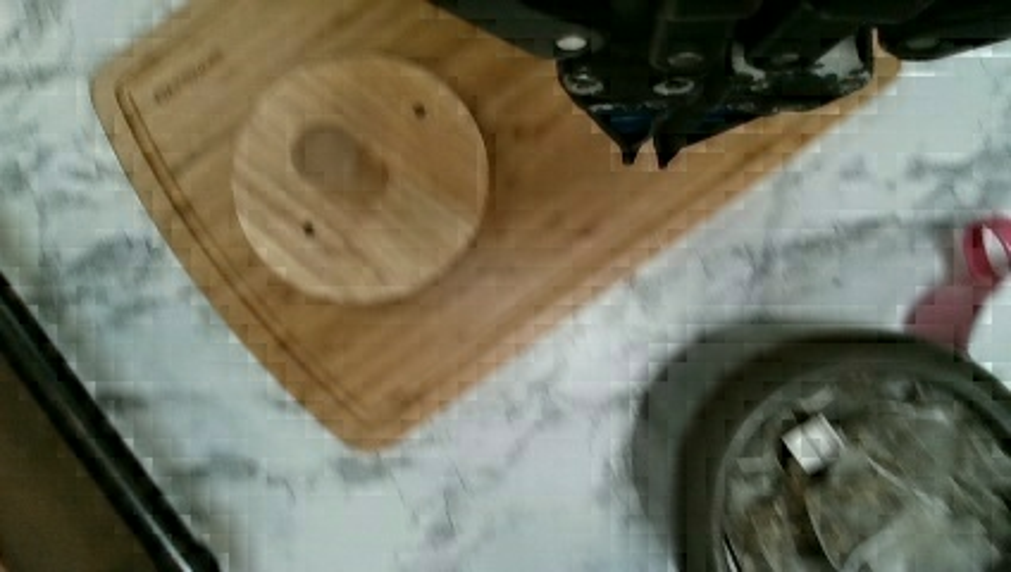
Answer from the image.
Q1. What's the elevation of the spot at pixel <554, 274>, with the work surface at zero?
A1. It's 16 millimetres up.

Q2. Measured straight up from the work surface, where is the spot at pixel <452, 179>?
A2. It's 43 millimetres up.

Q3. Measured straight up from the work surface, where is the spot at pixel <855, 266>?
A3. It's 0 millimetres up.

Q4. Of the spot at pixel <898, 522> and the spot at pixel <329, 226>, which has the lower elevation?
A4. The spot at pixel <329, 226> is lower.

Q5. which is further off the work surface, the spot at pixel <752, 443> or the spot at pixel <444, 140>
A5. The spot at pixel <752, 443> is higher.

